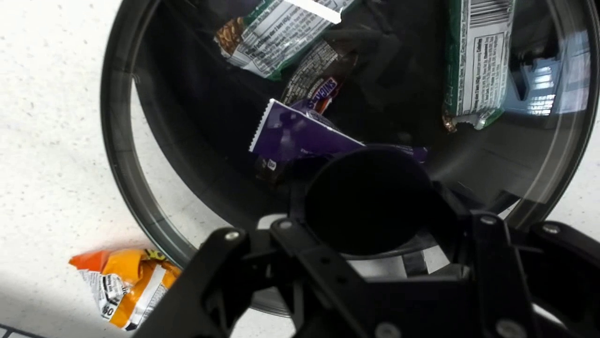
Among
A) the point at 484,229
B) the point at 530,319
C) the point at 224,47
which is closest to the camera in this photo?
the point at 530,319

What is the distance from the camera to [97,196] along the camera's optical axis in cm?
30.4

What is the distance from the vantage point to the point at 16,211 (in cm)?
30.7

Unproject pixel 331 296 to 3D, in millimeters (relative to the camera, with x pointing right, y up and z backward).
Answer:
(7, -31, -80)

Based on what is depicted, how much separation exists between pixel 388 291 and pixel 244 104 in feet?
0.65

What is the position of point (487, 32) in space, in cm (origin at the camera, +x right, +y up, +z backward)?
(11.7, 8.4, -21.7)

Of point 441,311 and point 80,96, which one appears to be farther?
point 80,96

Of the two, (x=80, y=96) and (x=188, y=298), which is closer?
(x=188, y=298)

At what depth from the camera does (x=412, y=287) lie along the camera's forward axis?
3.49 inches

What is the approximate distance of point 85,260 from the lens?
12.45 inches

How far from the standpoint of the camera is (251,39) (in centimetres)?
22.2

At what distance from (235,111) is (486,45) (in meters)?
0.18

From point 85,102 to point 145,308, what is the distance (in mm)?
182

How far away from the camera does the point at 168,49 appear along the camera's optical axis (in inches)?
9.30

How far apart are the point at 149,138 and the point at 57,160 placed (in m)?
0.08

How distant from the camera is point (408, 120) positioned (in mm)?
270

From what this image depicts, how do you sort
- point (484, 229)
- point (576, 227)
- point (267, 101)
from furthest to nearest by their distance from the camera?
point (576, 227) → point (267, 101) → point (484, 229)

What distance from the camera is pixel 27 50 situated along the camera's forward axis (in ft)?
0.80

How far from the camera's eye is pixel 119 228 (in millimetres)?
321

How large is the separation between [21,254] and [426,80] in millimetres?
400

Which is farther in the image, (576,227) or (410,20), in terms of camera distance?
(576,227)

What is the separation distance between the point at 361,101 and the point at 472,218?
0.516ft

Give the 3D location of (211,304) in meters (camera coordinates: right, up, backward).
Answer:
(-0.025, -0.038, -0.092)
